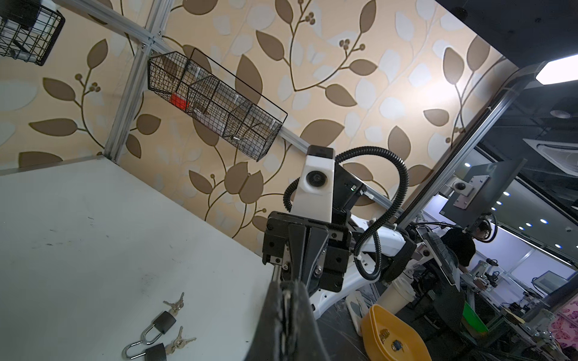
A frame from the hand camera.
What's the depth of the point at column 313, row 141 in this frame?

Its depth is about 27.5 in.

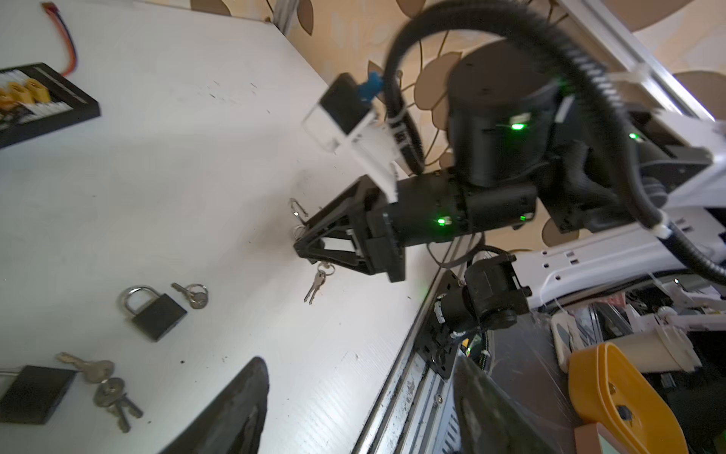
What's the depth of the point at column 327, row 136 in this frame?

Its depth is about 7.5 in.

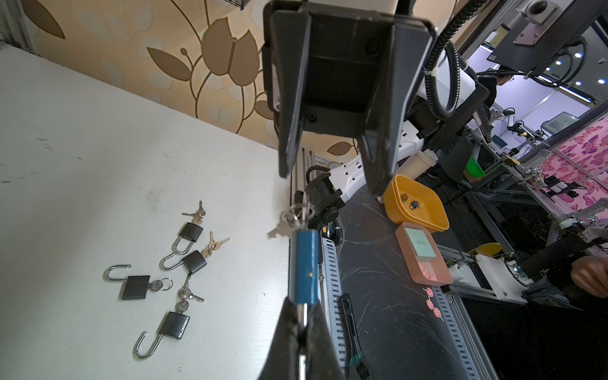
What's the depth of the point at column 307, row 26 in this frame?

Its depth is about 4.1 in.

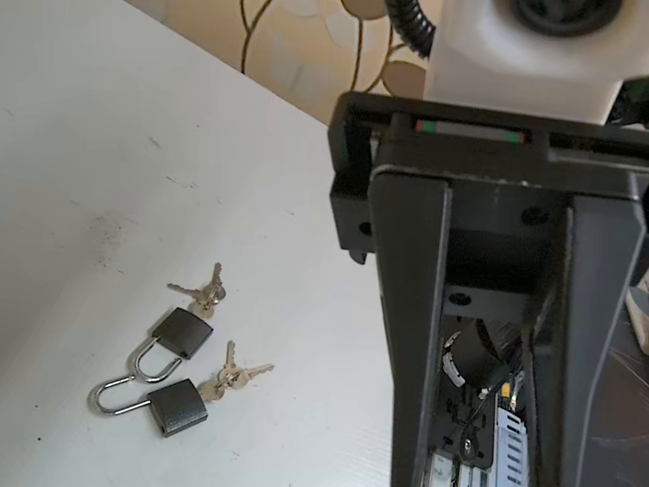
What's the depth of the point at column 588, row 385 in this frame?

Its depth is about 4.0 in.

